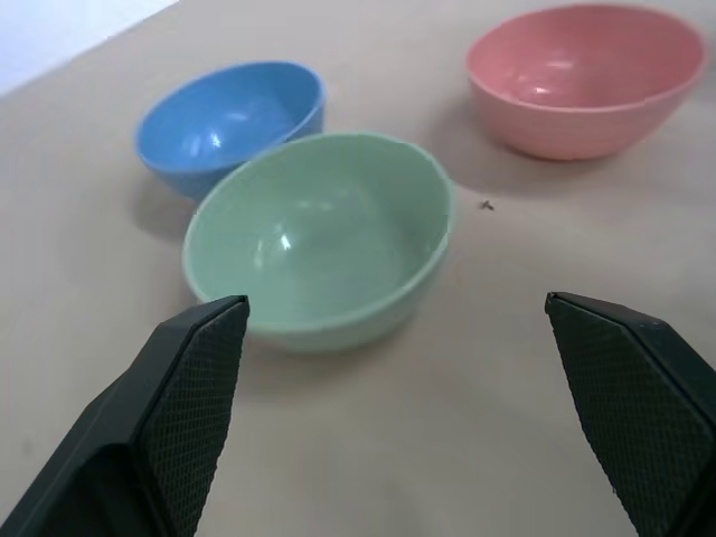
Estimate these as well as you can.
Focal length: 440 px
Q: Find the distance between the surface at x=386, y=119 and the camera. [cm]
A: 34.6 cm, roughly.
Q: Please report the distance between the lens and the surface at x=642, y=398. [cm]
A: The camera is 6.9 cm from the surface at x=642, y=398.
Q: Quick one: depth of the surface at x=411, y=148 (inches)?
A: Roughly 9.2 in.
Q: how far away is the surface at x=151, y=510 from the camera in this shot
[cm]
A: 6.0 cm or so.
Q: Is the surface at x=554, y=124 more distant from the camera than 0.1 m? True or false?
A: true
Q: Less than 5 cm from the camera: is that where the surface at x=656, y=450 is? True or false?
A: false
